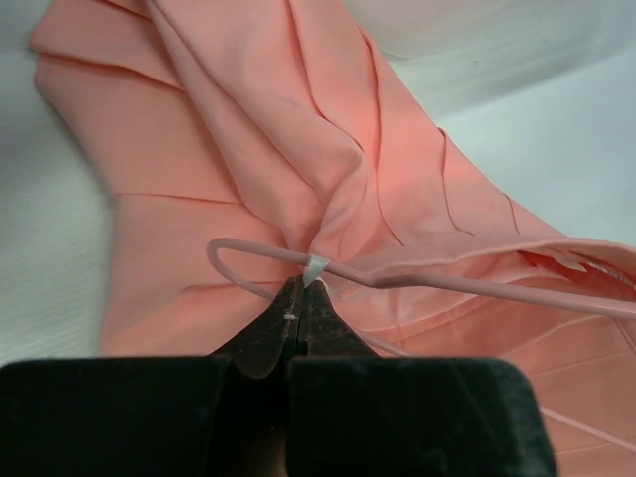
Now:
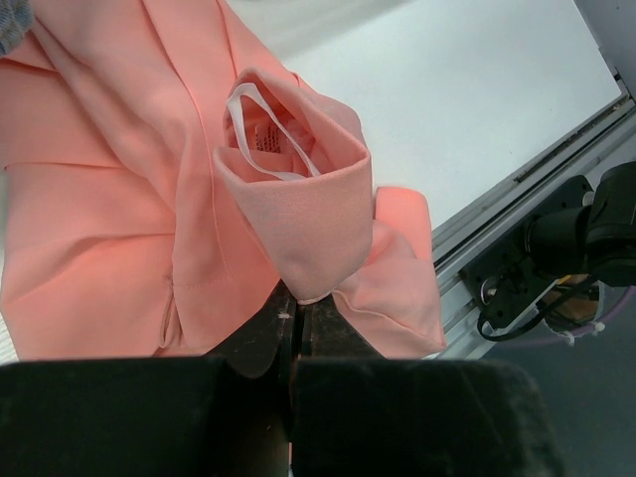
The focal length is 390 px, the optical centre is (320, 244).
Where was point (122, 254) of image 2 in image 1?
[220, 315]
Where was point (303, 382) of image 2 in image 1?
on the gripper
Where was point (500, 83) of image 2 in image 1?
[605, 184]
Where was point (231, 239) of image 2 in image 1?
hidden
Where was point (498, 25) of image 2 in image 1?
[615, 122]
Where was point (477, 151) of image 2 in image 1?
hidden
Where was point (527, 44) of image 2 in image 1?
out of view
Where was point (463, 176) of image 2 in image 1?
hidden
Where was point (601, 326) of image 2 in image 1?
out of view
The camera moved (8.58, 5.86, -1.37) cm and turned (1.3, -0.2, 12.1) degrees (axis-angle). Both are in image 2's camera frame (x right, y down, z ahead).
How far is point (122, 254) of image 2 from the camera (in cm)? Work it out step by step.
Match in image 1: (220, 315)
Lens distortion: small
Without the rotation = (220, 315) rotated by (-1.3, 0.2, -12.1) degrees = (239, 343)
Disparity in x = 239 - 122 = 117 px
Pixels from centre = 239 - 320 = -81 px
Depth = (focal length · move right - pixels from centre · move ahead) / disparity = (390 · 8.58 - (-81) · (-1.37)) / 117 = (3346.2 - 110.97) / 117 = 3235.23 / 117 = 27.7 cm
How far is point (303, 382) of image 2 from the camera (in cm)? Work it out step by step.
Match in image 1: it moves with the camera, so can't triangulate
Depth by eye ≈ 3.4 cm
